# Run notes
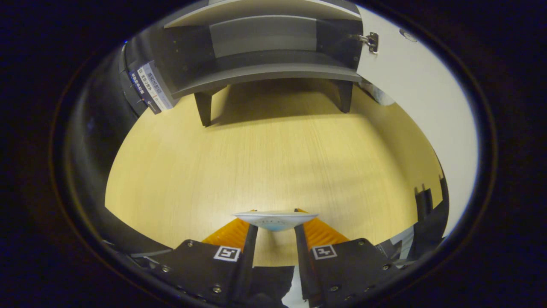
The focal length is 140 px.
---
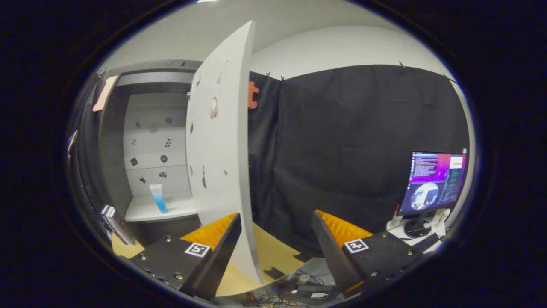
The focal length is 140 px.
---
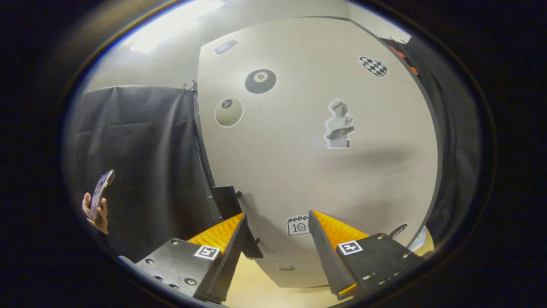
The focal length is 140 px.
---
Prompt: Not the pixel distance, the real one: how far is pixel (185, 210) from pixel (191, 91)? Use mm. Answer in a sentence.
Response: The Euclidean distance from pixel (185, 210) to pixel (191, 91) measures 679 millimetres.

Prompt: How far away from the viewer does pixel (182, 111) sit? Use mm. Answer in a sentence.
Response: Pixel (182, 111) is at a depth of 542 millimetres.

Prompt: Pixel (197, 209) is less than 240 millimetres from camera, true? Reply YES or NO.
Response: NO

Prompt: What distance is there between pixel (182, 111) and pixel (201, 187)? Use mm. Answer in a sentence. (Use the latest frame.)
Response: From pixel (182, 111) to pixel (201, 187) it is 437 millimetres.

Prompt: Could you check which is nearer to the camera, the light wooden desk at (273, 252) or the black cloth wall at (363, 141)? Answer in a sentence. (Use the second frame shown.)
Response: Between the light wooden desk at (273, 252) and the black cloth wall at (363, 141), the one more in the foreground is the light wooden desk.

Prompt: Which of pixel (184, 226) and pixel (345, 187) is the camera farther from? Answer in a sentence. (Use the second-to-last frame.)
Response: Comparing how far pixel (184, 226) and pixel (345, 187) are from the camera, the farther is pixel (345, 187).

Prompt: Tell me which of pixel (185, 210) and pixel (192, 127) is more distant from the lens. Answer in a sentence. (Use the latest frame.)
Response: Given pixel (185, 210) and pixel (192, 127), the farther one from the lens is pixel (192, 127).

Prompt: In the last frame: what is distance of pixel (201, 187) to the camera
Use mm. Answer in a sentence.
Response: Judging by eye, pixel (201, 187) is 559 millimetres from the camera.

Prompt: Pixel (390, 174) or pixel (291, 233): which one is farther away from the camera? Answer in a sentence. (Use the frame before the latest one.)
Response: Given pixel (390, 174) and pixel (291, 233), the farther one from the lens is pixel (291, 233).

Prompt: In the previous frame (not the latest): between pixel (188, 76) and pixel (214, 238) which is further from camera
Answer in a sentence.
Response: Between pixel (188, 76) and pixel (214, 238), the one lying at greater depth is pixel (188, 76).

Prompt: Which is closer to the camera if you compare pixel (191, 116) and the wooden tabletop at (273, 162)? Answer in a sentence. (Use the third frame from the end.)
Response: Of pixel (191, 116) and the wooden tabletop at (273, 162), the shallower in depth is the wooden tabletop at (273, 162).

